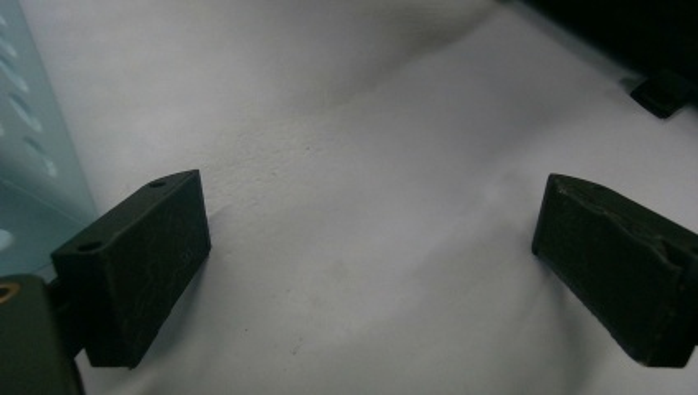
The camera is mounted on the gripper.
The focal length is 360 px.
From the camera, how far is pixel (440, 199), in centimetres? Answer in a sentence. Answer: The camera sees pixel (440, 199) at a depth of 10.6 cm.
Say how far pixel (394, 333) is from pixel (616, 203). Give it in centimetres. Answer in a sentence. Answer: The actual distance between pixel (394, 333) and pixel (616, 203) is close to 5.7 cm.
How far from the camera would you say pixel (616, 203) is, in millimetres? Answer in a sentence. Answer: Pixel (616, 203) appears at a camera distance of 71 mm.
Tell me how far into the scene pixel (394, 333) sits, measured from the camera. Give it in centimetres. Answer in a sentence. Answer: Measured from the camera, pixel (394, 333) is 8.9 cm away.
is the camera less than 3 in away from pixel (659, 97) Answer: No.
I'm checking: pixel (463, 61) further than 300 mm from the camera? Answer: No.
